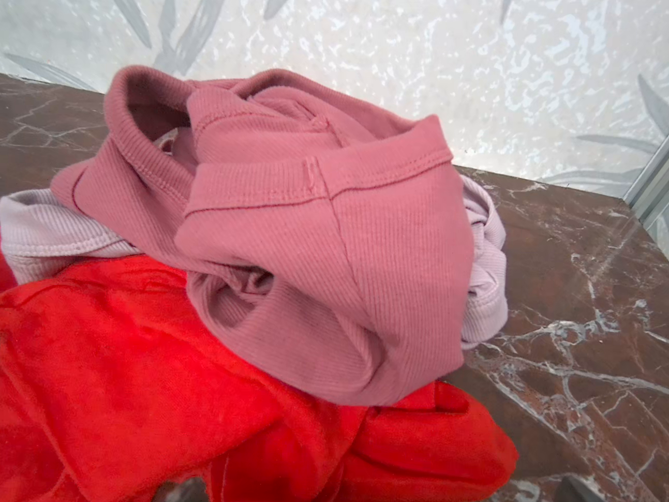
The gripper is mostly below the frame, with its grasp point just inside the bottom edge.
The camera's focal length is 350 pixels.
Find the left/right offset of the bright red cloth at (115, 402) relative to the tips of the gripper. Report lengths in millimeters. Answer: Left by 99 mm.
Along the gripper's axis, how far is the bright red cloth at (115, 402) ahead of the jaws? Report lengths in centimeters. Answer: 4.2 cm.
